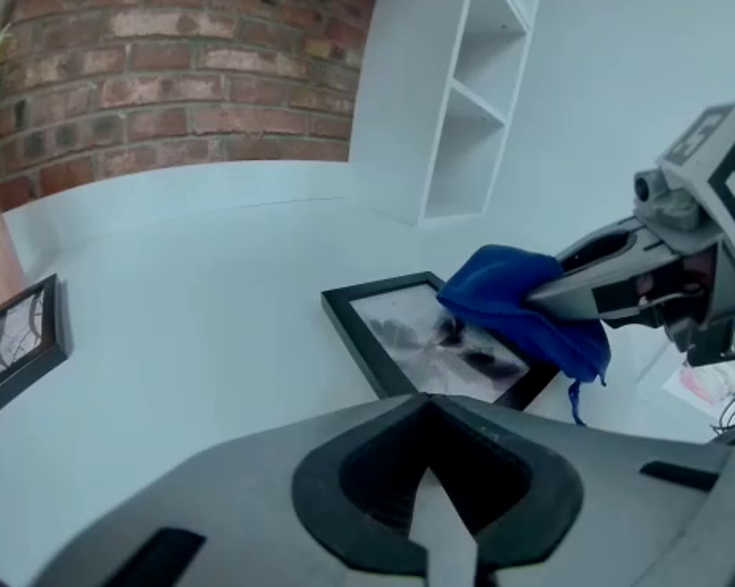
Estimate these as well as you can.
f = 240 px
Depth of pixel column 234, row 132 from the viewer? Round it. 40 cm
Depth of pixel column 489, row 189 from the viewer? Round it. 52 cm
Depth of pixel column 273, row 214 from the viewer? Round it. 38 cm
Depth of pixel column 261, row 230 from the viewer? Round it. 32 cm
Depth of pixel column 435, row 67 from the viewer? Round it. 27 cm
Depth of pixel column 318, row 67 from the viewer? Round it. 40 cm
